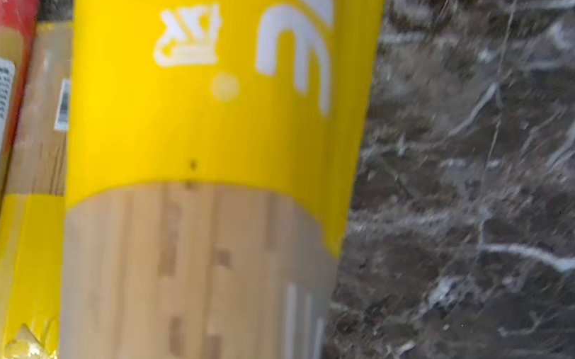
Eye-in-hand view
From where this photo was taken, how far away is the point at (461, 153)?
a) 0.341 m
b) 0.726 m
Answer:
a) 0.341 m
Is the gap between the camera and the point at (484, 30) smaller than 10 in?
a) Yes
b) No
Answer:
b) No
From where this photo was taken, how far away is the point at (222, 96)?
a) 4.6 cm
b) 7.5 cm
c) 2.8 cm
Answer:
b) 7.5 cm
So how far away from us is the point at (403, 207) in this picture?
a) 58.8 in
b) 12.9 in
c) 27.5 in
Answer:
b) 12.9 in
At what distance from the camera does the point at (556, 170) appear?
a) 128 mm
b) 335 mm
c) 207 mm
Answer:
b) 335 mm
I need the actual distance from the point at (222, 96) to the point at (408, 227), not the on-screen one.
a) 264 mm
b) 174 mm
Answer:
a) 264 mm
